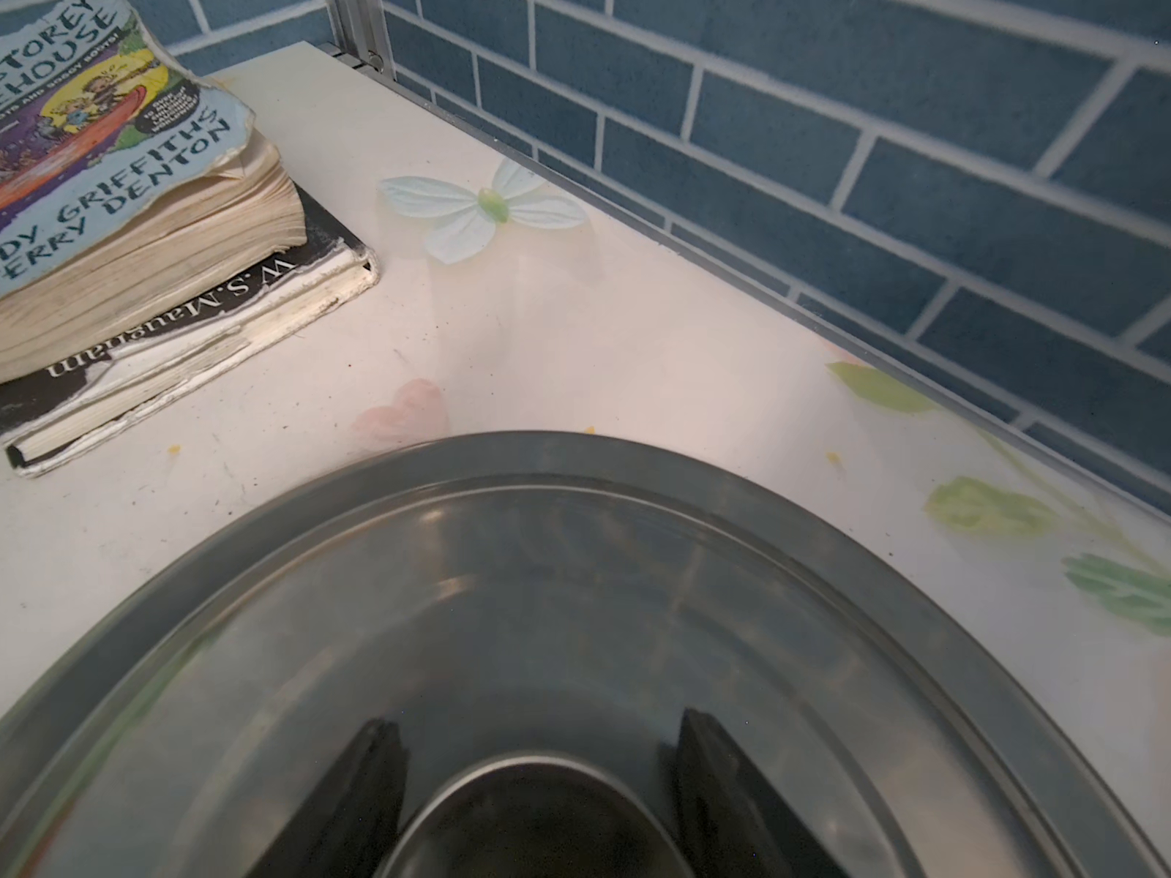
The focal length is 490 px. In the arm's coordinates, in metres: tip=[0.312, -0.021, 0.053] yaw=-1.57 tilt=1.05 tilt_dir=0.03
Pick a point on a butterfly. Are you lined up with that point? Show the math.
Butterfly: pixel (484, 206)
Spot straight below the gripper: (537, 758)
Offset right in the picture: about -0.028 m
Offset up in the picture: about 0.236 m
Picture right, in the arm's axes = (cos(yaw), sin(yaw)) = (cos(-1.57), sin(-1.57)) = (0.001, -1.000)
Picture up, in the arm's axes = (-sin(yaw), cos(yaw)) = (1.000, 0.001)
Move = offset right * picture right + offset up * picture up = -0.028 * (0.001, -1.000) + 0.236 * (1.000, 0.001) = (0.236, 0.028) m
New position = tip + move = (0.312, -0.021) + (0.236, 0.028) = (0.548, 0.007) m
Distance to move = sqrt(0.236^2 + 0.028^2) = 0.238 m
Lined up (within 0.02 m)? 0.238 >= 0.02, so no
